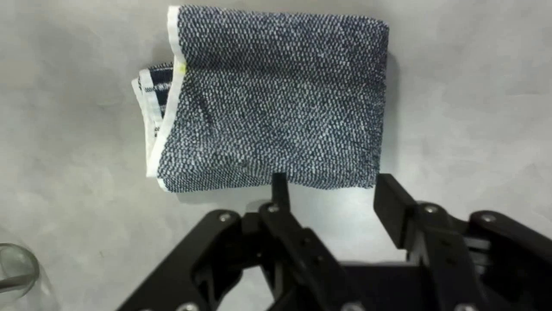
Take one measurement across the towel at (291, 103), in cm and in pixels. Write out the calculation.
Real span ≈ 23.5 cm
Opposite edges: (136, 96), (383, 108)
Span in the image = √((383 − 136)² + (108 − 96)²) = 247 px
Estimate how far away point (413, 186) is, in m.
0.324
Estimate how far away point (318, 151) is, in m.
0.267
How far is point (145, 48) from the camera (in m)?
0.328
